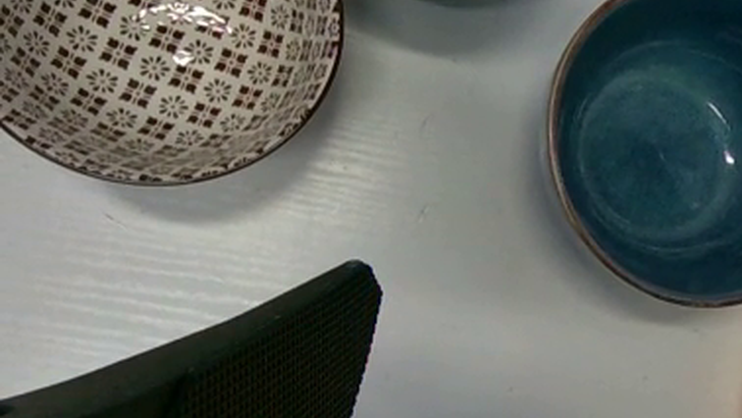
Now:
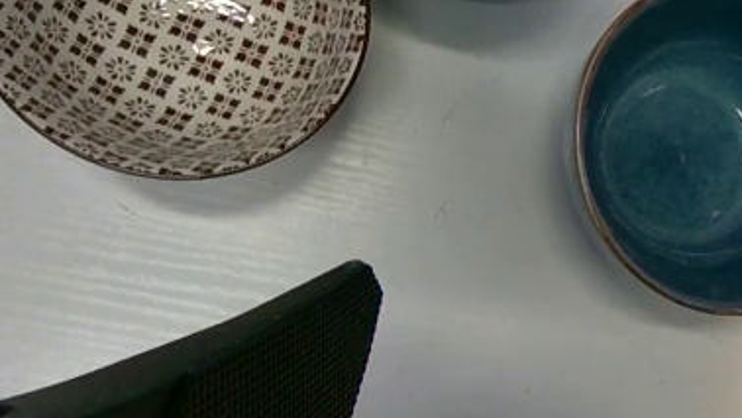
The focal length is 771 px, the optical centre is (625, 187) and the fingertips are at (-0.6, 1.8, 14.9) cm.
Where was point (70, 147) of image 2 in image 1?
[52, 156]
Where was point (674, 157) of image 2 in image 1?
[651, 155]
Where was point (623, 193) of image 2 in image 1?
[601, 191]
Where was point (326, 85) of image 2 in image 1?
[303, 91]
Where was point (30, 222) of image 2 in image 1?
[15, 232]
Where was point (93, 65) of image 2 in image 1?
[74, 77]
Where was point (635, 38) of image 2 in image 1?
[606, 38]
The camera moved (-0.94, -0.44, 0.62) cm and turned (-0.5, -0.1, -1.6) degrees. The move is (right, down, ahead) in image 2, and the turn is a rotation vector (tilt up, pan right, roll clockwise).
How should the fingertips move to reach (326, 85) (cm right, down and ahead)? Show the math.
In image 1: (303, 91)
Lens distortion: small
Without the rotation = (303, 91) rotated by (0.5, 0.1, 1.6) degrees = (307, 75)
Disparity in x = 307 − 326 = -19 px
Pixels from centre = 307 − 625 = -318 px
Depth = (focal length × move right − pixels from centre × move ahead) / disparity = (771 × (-0.94) − (-318) × 0.62) / (-19) = (-724.74 − (-197.16)) / (-19) = -527.58 / (-19) = 27.8 cm
Right of the camera = (x − centre x) × depth / focal length = (326 − 625) × 27.8 / 771 = -10.8 cm
Down from the camera = (y − centre y) × depth / focal length = (85 − 187) × 27.8 / 771 = -3.7 cm
Offset = (right, down, depth) − fingertips = (-10.8, -3.7, 27.8) − (-0.6, 1.8, 14.9) = (-10.2, -5.5, 12.9) cm
Between the fingers? no
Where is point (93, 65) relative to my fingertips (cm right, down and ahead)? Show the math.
In image 1: (74, 77)
Lens distortion: small
Without the rotation = (74, 77) rotated by (0.5, 0.1, 1.6) degrees = (79, 55)
Disparity in x = 79 − 93 = -14 px
Pixels from centre = 79 − 625 = -546 px
Depth = (focal length × move right − pixels from centre × move ahead) / disparity = (771 × (-0.94) − (-546) × 0.62) / (-14) = (-724.74 − (-338.52)) / (-14) = -386.22 / (-14) = 27.6 cm
Right of the camera ≈ -19.3 cm
Down from the camera ≈ -4.4 cm
Offset = (right, down, depth) − fingertips = (-19.3, -4.4, 27.6) − (-0.6, 1.8, 14.9) = (-18.7, -6.2, 12.7) cm
Between the fingers? no
